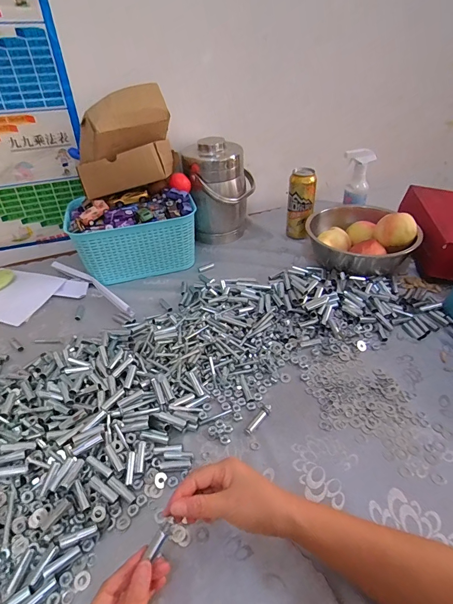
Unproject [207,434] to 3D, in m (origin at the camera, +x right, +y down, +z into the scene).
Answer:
(-0.027, 0.188, 0.489)

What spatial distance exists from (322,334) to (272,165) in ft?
1.999

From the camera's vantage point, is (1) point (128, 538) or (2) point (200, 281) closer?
(1) point (128, 538)

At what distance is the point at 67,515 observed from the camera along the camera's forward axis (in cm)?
40.9

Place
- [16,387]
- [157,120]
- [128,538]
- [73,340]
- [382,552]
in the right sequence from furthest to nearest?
[157,120], [73,340], [16,387], [128,538], [382,552]

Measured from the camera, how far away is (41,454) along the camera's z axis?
1.460 ft

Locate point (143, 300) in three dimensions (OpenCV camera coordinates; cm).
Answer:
(-17.6, -0.4, 73.1)

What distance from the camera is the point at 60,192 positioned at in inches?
33.01

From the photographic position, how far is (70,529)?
1.310 ft

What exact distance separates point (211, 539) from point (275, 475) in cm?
10.7

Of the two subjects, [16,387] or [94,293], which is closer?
[16,387]

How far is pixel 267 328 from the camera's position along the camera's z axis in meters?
0.619

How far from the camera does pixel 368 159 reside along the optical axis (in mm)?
870

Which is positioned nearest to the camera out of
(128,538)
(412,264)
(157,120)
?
(128,538)

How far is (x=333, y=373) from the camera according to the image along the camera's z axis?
22.29 inches

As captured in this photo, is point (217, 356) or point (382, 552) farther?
point (217, 356)

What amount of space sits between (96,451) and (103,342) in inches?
8.65

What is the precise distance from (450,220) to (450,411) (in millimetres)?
444

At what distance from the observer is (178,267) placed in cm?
81.1

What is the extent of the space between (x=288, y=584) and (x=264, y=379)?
0.259 metres

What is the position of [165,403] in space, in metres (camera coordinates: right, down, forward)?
(-0.090, 0.150, 0.509)

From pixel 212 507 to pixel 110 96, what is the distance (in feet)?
2.306

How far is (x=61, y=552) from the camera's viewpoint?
37.7 centimetres
